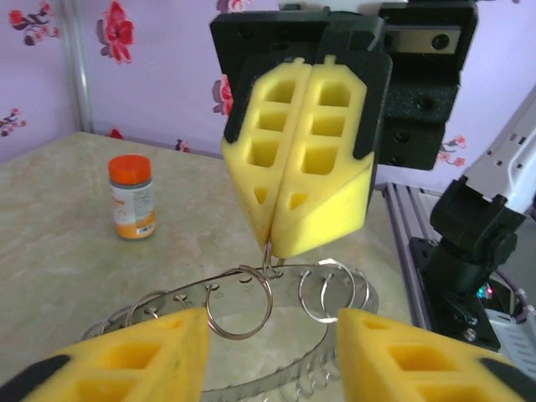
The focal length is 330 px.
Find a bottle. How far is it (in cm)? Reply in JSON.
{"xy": [131, 180], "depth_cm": 41.1}
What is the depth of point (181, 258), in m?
0.440
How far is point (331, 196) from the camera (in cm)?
9.7
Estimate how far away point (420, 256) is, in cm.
49.0
